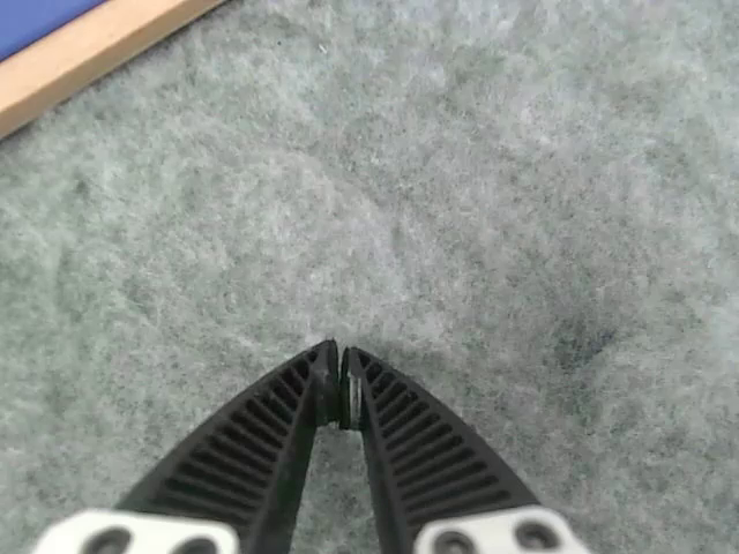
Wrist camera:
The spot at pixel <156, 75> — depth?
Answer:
approx. 13.5 centimeters
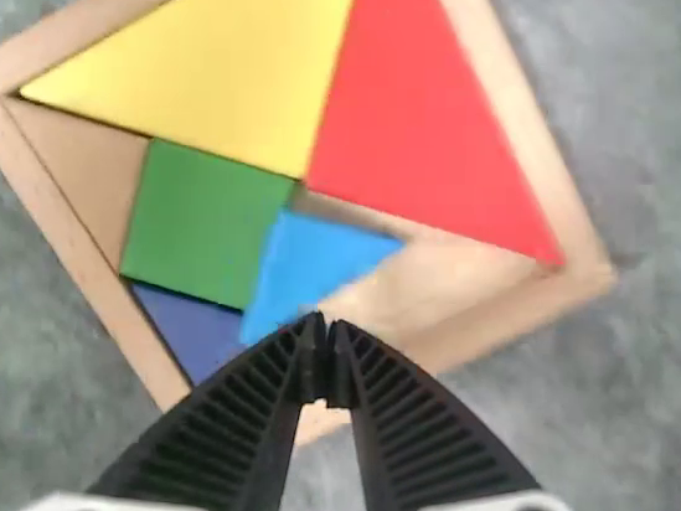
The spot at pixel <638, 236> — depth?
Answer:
approx. 14.6 centimeters
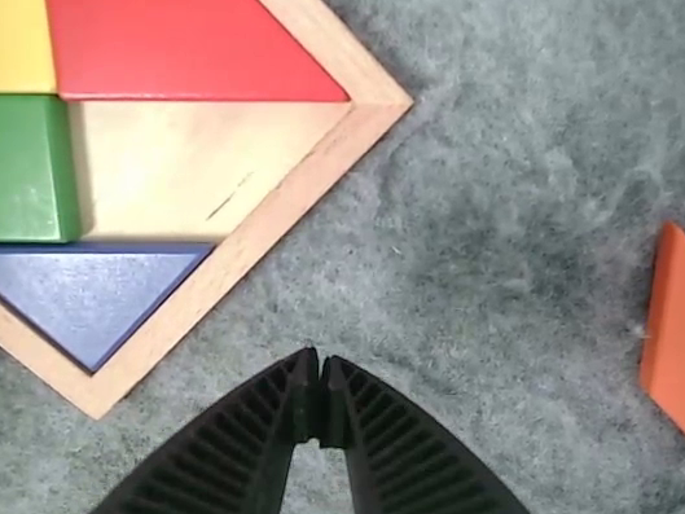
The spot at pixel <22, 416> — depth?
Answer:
approx. 17.3 centimeters
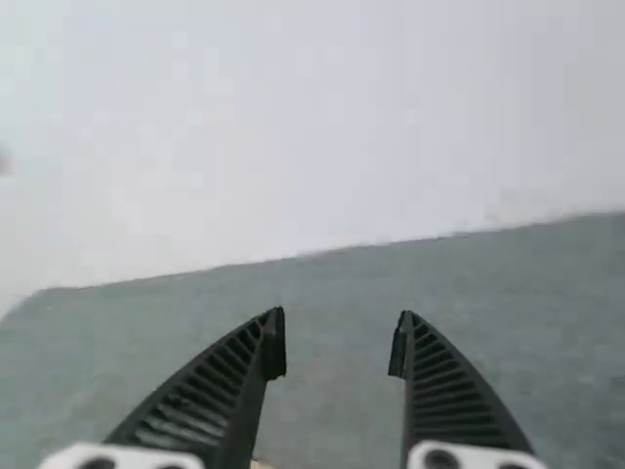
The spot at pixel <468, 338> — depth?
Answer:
approx. 37.6 centimeters
